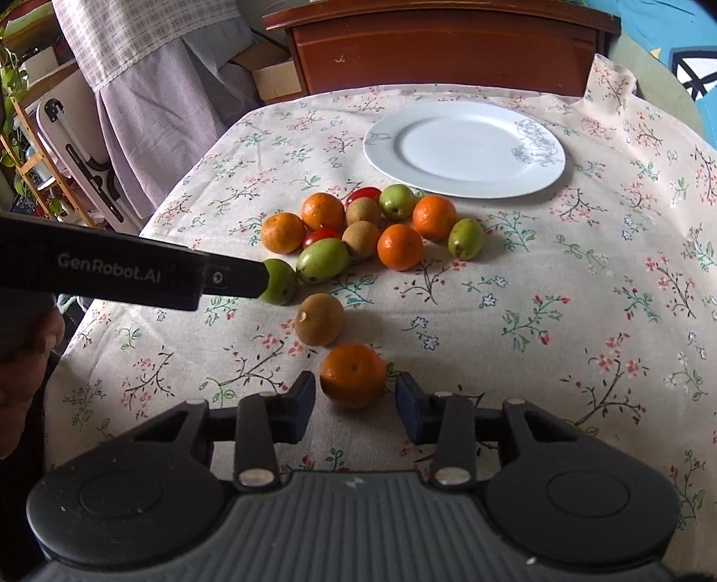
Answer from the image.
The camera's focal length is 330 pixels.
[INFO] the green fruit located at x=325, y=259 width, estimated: 1.0 inches
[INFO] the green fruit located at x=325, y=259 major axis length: 1.4 inches
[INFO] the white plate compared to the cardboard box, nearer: the white plate
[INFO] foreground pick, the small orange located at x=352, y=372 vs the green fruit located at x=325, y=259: the small orange
